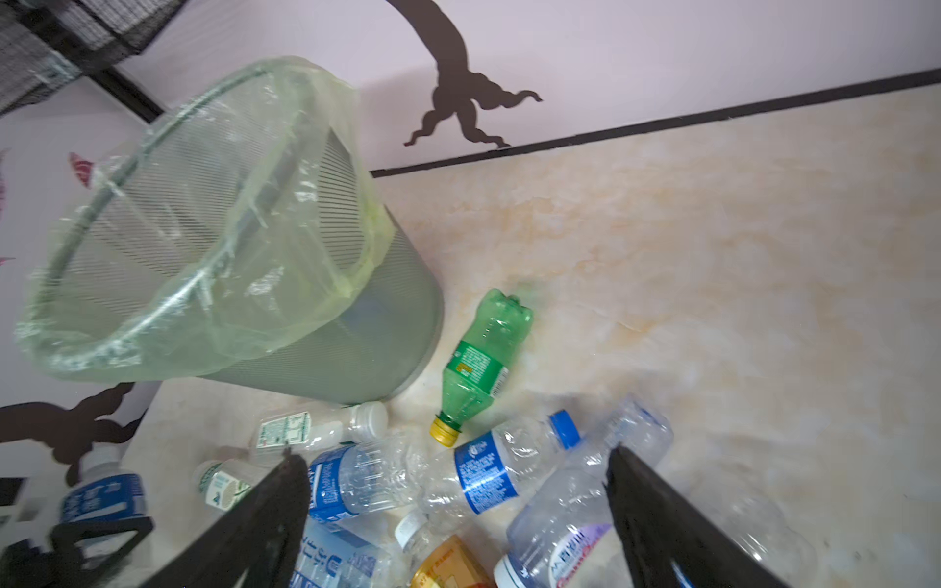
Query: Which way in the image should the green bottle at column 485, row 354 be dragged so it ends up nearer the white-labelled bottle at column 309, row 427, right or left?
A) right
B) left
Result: B
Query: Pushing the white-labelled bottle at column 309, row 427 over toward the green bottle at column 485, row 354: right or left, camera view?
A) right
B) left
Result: A
